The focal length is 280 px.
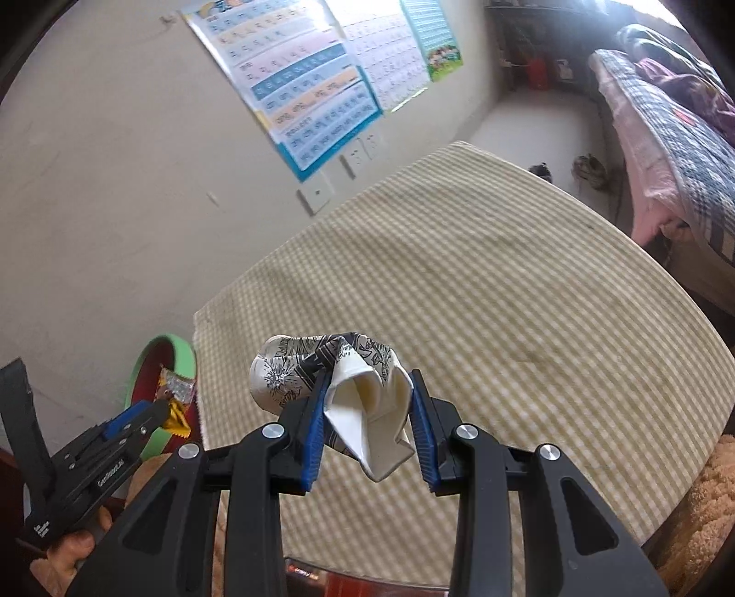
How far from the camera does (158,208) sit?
0.41 metres

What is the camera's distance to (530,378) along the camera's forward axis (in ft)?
0.62

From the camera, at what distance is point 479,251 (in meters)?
0.27

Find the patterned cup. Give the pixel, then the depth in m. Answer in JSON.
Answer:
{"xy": [320, 364], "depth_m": 0.121}

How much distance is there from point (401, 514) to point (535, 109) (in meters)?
1.99

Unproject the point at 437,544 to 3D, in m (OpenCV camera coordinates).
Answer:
(0.050, 0.170, 0.147)

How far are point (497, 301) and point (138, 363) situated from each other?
58.2 cm

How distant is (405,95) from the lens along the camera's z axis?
0.79m

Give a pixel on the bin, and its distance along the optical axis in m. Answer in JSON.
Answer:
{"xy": [155, 365], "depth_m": 0.412}

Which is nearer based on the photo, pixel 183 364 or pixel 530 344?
pixel 530 344

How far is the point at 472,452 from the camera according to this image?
0.214ft

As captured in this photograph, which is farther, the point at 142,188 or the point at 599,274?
the point at 142,188

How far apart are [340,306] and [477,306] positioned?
0.462 feet

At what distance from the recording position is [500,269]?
0.25 meters

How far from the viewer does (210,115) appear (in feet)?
1.33

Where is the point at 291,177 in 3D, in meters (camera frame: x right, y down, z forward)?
(-0.187, -0.322, 0.619)

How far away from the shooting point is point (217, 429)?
0.28 meters

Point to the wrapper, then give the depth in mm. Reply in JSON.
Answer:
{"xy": [177, 413], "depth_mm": 191}

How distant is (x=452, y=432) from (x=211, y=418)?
31.8 centimetres

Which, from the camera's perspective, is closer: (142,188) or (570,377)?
(570,377)
